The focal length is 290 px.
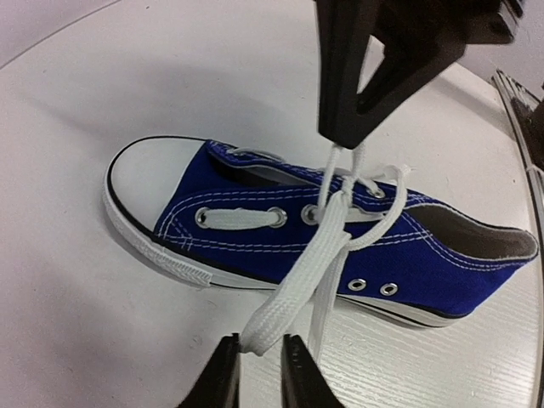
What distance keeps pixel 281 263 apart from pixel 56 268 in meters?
0.141

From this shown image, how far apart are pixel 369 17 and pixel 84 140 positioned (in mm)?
224

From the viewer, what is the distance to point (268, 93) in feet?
0.874

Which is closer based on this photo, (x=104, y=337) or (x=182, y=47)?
(x=104, y=337)

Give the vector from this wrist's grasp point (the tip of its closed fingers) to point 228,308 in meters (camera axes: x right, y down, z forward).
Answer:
(-0.021, 0.010, 0.061)

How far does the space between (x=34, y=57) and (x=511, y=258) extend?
52.0 centimetres

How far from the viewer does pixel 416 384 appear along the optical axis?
138mm

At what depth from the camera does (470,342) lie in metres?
0.156

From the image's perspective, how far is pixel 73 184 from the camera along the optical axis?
183mm

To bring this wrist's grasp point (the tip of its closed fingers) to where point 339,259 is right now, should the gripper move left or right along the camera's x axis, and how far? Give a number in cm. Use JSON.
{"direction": "right", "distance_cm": 3.2}

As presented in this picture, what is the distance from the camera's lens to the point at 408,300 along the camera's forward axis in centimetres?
13.4

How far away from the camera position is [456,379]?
0.140m

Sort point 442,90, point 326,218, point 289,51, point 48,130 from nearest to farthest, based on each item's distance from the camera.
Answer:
point 326,218, point 48,130, point 289,51, point 442,90

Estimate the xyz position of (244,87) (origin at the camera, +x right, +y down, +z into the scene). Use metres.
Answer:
(-0.020, -0.109, 0.268)

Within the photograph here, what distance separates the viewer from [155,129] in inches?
8.73

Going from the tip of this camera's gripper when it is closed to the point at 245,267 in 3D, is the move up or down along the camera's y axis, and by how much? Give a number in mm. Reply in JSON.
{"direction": "up", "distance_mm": 19}

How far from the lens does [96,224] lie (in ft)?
0.554

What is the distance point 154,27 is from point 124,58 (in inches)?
3.53

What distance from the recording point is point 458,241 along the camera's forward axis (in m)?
0.130

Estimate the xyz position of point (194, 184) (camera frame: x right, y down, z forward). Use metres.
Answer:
(-0.035, -0.007, 0.143)

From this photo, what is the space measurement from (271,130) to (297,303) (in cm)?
17.5

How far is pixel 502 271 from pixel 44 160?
323 millimetres

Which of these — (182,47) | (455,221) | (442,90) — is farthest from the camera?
(442,90)

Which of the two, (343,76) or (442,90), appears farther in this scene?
(442,90)

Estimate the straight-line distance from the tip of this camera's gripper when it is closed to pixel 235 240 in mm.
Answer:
53

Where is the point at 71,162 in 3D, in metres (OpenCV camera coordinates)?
(-0.152, -0.028, 0.192)

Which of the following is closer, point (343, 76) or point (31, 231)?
point (343, 76)
